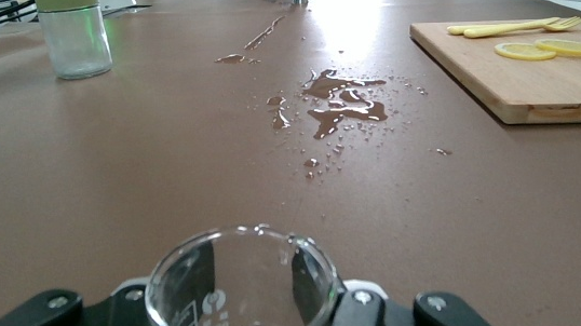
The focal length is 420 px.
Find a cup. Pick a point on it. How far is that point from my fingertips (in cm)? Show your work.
Where the fingertips would meet: pixel (257, 260), depth ≈ 16.4 cm
Cup: pixel (242, 295), depth ≈ 14.5 cm
Ahead = object depth - fingertip depth = 14.5 - 16.4 = -1.9 cm
Right of the fingertips ≈ -0.4 cm
Down from the fingertips ≈ 0.5 cm
Distance = √(ahead² + right² + down²) = √((-1.9)² + (-0.4)² + 0.5²) = 2.0 cm
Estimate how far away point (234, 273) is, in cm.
14.2
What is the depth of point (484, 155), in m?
0.283
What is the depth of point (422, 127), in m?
0.328
